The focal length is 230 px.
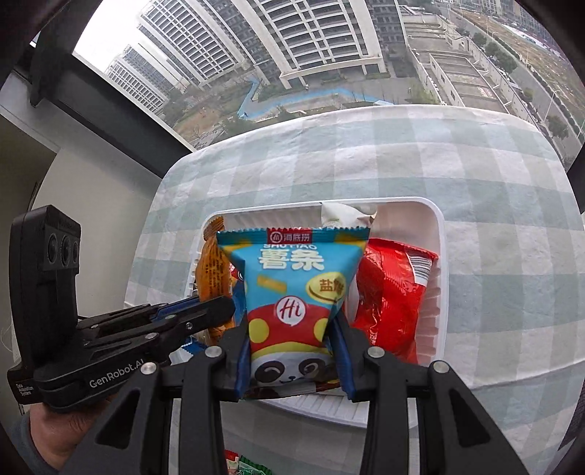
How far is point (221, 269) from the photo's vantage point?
157mm

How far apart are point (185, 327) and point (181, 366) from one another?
53 millimetres

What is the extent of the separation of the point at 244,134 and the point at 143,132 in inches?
11.81

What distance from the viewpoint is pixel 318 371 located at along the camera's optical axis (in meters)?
0.088

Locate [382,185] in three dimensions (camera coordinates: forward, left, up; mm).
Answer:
(231, -100, 75)

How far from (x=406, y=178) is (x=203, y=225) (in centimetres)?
26.0

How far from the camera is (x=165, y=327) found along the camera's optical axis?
0.110m

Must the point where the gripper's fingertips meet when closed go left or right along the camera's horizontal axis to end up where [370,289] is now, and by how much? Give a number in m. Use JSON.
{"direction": "right", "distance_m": 0.052}

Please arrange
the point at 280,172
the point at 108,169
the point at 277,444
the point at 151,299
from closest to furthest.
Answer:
the point at 277,444 → the point at 280,172 → the point at 151,299 → the point at 108,169

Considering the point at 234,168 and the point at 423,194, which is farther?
the point at 234,168

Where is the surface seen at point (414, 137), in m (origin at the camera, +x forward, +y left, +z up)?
(0.231, -0.155, 0.148)

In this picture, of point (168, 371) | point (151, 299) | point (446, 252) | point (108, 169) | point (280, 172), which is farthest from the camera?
point (108, 169)

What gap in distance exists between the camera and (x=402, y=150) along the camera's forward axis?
23.3 cm

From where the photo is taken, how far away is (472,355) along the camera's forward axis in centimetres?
13.9

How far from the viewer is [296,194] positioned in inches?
10.82

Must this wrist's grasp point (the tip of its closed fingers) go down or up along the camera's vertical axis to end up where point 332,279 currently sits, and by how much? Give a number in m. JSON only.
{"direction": "up", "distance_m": 0.025}

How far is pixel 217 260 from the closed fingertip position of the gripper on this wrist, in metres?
0.069

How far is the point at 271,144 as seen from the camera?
329mm

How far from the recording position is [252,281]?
9.3cm

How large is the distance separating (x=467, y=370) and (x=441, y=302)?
83 mm

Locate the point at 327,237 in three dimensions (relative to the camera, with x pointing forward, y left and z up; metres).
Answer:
(0.112, -0.017, 0.008)

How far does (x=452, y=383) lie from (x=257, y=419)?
8.88 inches

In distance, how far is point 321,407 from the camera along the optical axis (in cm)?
15.0

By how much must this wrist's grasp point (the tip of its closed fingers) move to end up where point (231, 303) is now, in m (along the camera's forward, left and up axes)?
(0.024, 0.045, 0.000)

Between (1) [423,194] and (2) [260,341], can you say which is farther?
(1) [423,194]

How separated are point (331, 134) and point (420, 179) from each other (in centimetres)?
14.3

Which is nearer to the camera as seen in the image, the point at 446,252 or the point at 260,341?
the point at 260,341
